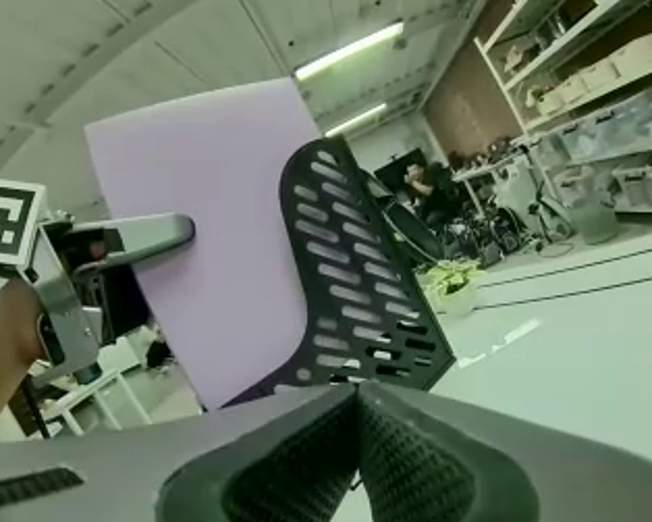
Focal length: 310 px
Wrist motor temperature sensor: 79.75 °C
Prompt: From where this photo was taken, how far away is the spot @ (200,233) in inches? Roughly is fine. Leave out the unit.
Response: 12

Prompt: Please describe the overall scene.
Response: The photo shows a tilted view of an indoor workspace with a white ceiling and strip lights. A flat, light purple item stands in a slotted holder on a pale surface, with a second gripper reaching in from the left. In the background there are a leafy plant, shelves holding bins and a person near some cluttered equipment.

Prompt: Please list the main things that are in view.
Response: In view are a light purple panel, a slotted holder, gripper fingers, a potted plant, shelves with bins, ceiling lights and a person in the background.

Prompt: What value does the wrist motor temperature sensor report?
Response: The wrist motor temperature sensor reports 79.75 °C.

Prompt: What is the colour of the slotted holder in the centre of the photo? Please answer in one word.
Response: Black

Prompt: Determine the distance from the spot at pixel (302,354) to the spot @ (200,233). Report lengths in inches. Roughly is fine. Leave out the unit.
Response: 6

